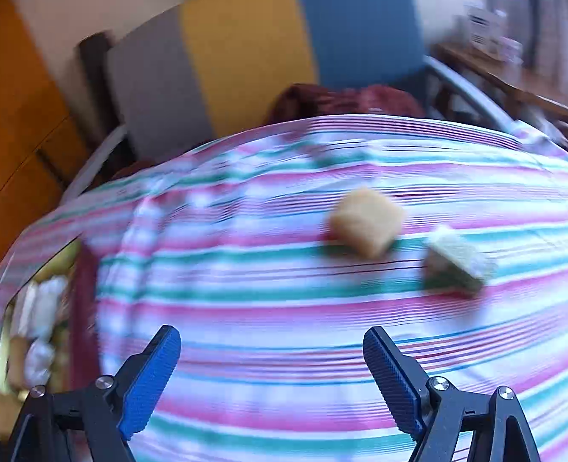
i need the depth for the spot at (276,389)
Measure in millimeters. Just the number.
180
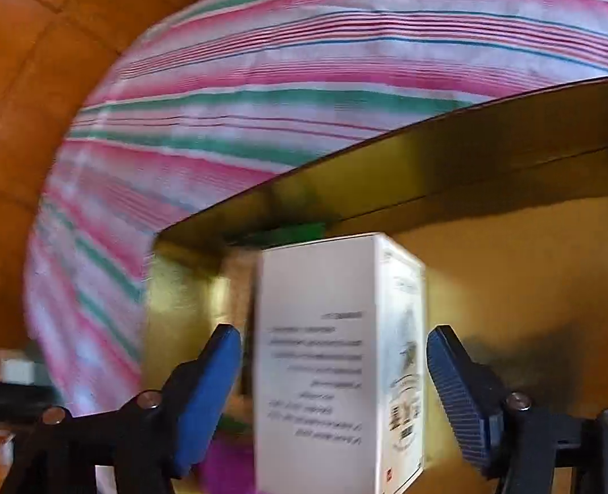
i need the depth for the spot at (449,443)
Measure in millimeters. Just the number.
123
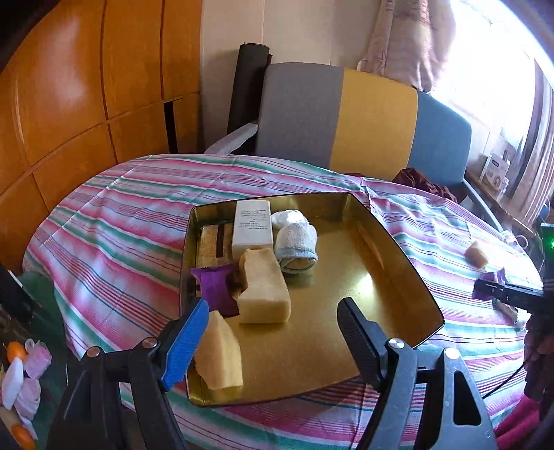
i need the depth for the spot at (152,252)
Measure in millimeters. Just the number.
304
